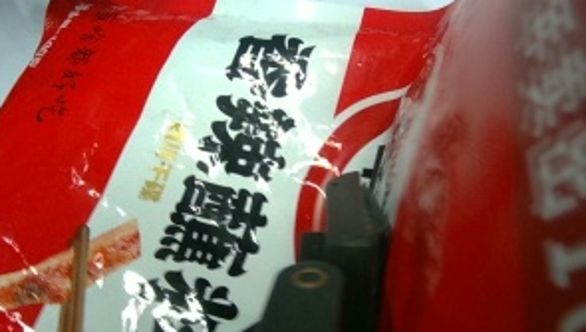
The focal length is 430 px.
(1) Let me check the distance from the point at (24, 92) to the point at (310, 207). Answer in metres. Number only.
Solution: 0.098
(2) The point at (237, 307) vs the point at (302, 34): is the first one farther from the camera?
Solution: Nope.
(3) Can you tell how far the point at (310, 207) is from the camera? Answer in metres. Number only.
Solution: 0.126
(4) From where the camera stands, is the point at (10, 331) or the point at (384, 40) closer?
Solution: point at (10, 331)
